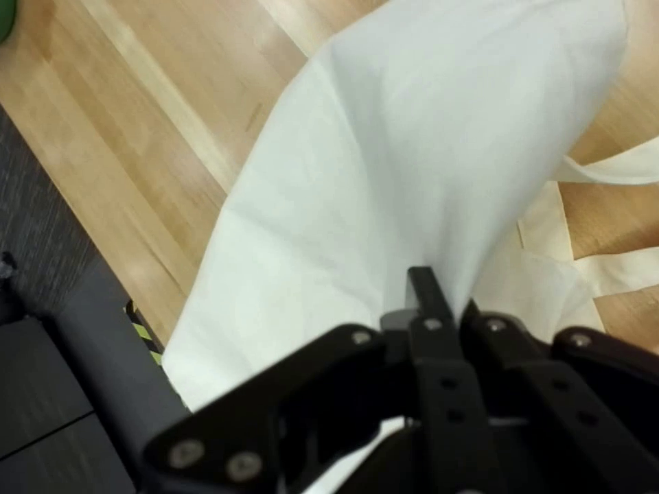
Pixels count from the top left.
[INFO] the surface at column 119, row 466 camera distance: 222 centimeters
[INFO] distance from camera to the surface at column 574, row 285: 29 centimeters
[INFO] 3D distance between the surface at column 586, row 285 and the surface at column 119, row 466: 239 centimeters
